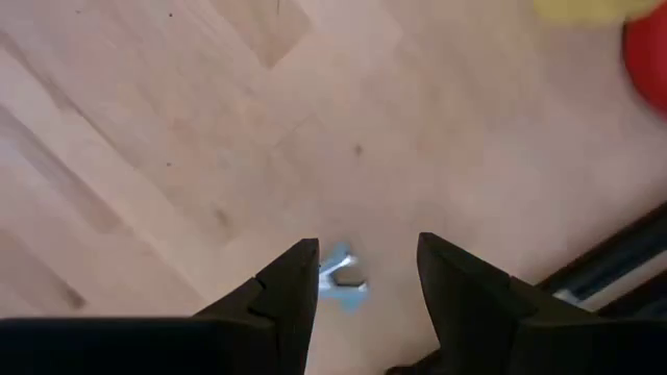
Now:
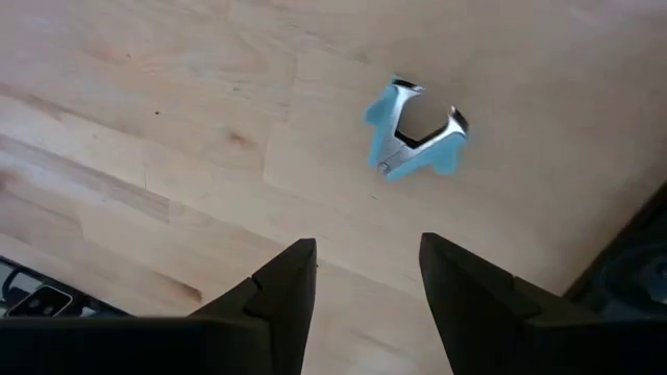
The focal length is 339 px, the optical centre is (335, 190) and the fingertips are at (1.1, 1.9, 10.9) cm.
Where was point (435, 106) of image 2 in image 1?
[357, 271]
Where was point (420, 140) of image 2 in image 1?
[342, 284]
